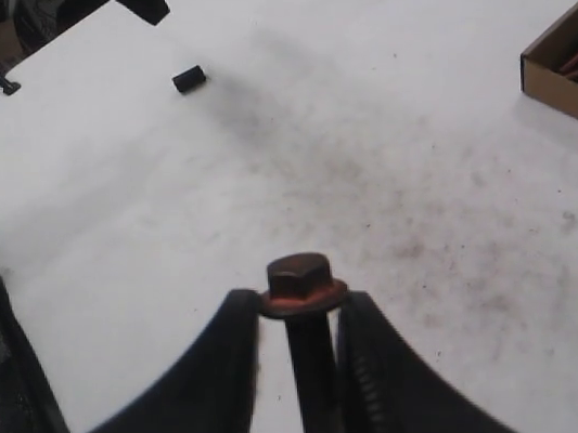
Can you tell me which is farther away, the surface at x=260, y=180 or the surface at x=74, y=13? the surface at x=74, y=13
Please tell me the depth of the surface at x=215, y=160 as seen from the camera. 50.3 cm
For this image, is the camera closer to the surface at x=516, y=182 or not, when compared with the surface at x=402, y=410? no
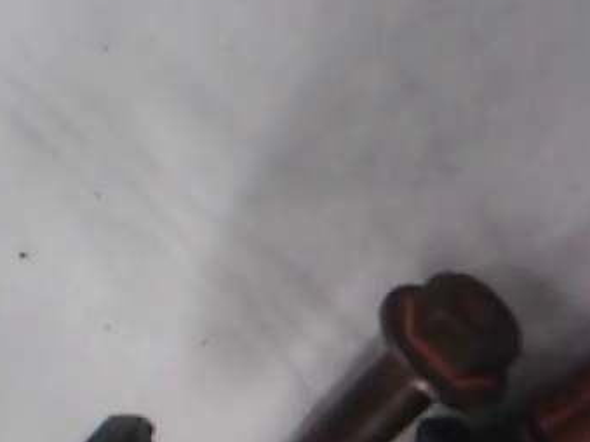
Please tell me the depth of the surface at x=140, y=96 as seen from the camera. 12.9 cm
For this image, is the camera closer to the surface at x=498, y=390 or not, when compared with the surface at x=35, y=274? yes
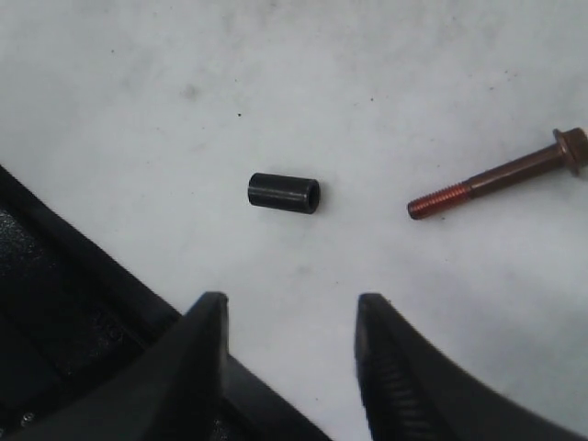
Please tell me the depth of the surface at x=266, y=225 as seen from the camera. 24.0 cm
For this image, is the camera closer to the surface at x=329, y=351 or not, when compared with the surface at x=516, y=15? no
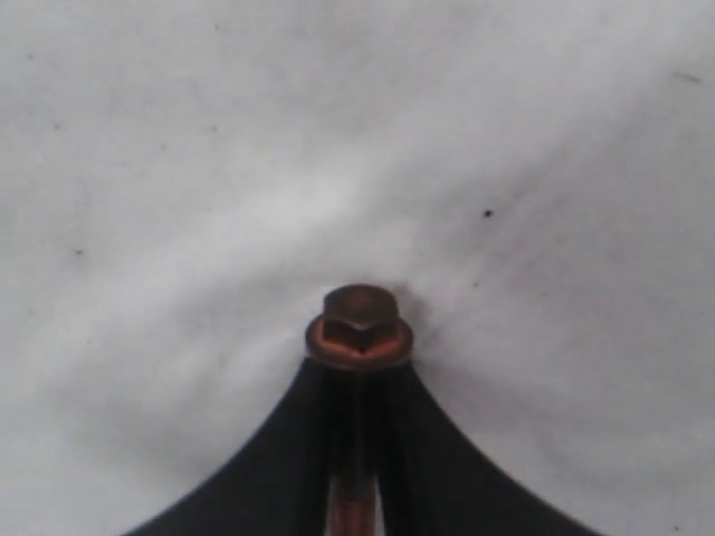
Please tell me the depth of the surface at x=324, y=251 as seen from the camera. 10.7 cm
